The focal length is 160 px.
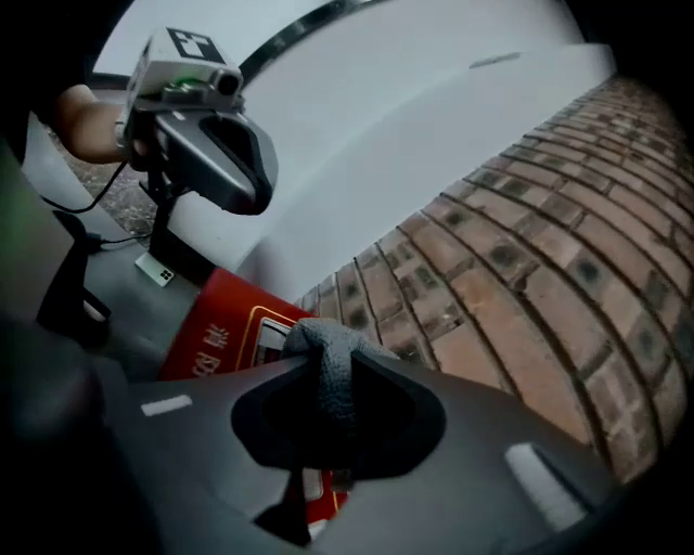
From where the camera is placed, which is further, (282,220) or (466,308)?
(282,220)

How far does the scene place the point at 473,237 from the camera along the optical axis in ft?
0.671

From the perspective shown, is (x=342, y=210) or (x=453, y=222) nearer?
(x=453, y=222)

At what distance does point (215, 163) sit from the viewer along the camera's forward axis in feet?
0.223

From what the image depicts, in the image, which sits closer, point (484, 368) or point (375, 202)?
point (484, 368)

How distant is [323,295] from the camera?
15.03 inches

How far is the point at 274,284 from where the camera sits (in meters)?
0.442

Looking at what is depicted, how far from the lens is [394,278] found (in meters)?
0.270

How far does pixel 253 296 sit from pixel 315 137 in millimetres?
410

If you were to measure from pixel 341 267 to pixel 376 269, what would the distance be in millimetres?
115

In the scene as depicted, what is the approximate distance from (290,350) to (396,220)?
1.053ft

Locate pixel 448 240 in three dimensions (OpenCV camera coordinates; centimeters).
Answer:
(16.3, -5.0, 23.4)

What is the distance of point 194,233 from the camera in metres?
0.470

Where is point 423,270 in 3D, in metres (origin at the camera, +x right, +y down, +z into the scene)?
(0.119, -0.002, 0.238)

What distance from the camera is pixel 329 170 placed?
0.341 m

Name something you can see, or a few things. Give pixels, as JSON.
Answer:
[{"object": "bunched grey cloth", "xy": [328, 381]}]

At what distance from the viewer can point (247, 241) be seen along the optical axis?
1.646 feet

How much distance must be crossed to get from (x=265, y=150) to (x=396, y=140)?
0.323 meters
